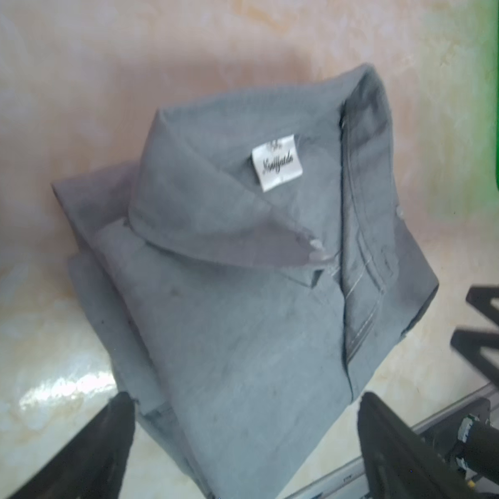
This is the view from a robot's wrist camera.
Say whether the small white label is less than 3 in from the pincer tips. (Y/N)
N.
Say whether the grey shirt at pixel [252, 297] is less than 1 in from the pincer tips. (Y/N)
N.
